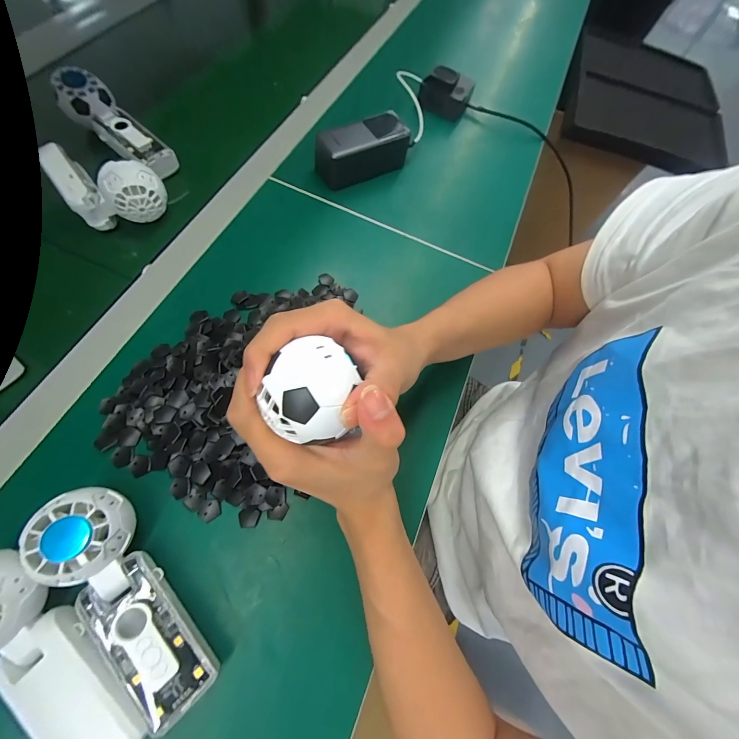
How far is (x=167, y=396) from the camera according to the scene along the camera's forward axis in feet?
1.041

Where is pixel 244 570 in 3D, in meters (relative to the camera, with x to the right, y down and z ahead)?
(-0.105, 0.168, 0.269)

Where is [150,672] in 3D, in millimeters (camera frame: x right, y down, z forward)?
(-147, 204, 217)

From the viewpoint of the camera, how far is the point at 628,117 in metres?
0.954

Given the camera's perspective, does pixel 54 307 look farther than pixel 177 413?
Yes

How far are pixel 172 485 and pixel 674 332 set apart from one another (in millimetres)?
395

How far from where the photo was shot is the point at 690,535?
0.152m

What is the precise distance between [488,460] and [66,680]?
0.375 metres

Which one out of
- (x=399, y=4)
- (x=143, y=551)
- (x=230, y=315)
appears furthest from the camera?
(x=399, y=4)

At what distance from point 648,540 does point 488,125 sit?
2.122ft

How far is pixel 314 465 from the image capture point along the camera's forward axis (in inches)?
7.55

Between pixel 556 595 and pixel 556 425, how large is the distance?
0.380 ft

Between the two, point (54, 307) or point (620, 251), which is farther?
point (54, 307)

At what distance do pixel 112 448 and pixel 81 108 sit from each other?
0.455 m

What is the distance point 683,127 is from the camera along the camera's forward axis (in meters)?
0.933

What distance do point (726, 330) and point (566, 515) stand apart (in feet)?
0.455

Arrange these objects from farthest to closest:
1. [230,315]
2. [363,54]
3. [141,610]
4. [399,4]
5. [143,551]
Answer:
1. [399,4]
2. [363,54]
3. [230,315]
4. [143,551]
5. [141,610]

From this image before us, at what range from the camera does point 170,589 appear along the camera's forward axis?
25.1 cm

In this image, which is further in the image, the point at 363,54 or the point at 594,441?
the point at 363,54

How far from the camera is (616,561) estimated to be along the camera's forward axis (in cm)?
17.6

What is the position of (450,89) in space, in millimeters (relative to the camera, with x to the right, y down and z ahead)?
(130, -451, 517)

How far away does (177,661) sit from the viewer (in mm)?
224

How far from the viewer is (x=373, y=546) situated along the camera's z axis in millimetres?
229
